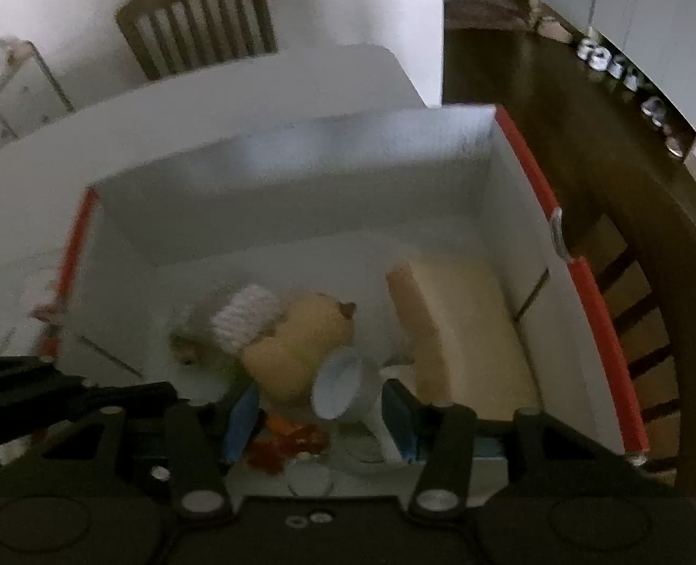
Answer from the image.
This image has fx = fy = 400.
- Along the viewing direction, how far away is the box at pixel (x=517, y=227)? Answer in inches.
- 8.9 in
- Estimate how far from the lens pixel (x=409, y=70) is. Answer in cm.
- 119.7 cm
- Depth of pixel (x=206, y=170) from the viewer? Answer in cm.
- 23.8 cm
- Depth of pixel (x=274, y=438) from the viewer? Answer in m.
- 0.223 m
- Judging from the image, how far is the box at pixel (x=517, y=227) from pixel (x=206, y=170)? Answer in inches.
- 7.8 in
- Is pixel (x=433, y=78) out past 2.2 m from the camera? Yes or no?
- No
